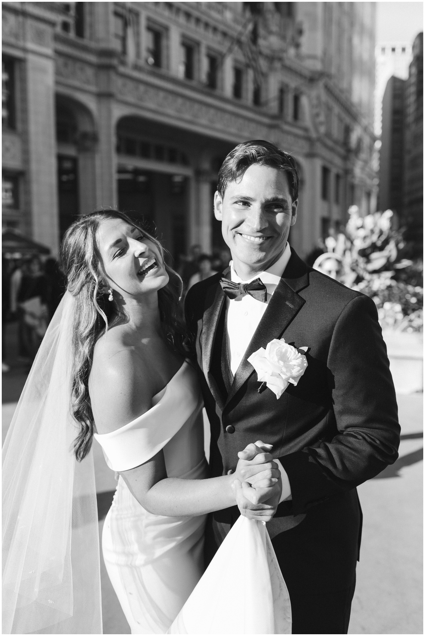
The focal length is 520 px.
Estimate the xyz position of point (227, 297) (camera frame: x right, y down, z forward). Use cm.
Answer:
(6, -8, 208)

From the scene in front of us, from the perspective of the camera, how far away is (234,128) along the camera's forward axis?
82.8 feet

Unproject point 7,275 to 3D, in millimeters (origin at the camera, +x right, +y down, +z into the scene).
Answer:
(-4622, -951, 11812)

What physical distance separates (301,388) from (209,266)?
8863 mm

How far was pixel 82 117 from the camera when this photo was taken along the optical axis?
58.7 ft

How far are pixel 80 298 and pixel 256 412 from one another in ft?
2.92

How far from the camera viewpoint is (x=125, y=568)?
7.21ft

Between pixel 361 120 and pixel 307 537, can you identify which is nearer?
pixel 307 537

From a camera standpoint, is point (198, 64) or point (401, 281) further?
point (198, 64)

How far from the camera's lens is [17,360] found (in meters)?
10.2

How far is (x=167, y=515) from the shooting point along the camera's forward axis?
6.12 ft

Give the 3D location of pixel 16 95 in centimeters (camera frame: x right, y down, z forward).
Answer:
(-541, -614, 1452)

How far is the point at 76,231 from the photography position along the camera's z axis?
7.25 feet

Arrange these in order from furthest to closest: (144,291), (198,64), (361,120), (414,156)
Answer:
(414,156)
(361,120)
(198,64)
(144,291)

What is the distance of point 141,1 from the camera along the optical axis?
19781 mm

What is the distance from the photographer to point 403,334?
793cm

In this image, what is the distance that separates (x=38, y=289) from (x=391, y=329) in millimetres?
6190

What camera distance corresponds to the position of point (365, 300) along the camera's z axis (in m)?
1.80

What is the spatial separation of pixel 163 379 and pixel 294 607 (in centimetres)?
97

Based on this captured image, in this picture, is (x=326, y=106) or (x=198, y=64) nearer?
(x=198, y=64)

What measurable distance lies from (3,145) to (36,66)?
2506 millimetres

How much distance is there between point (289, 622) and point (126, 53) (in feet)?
68.2

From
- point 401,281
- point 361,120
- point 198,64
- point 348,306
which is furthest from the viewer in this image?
point 361,120
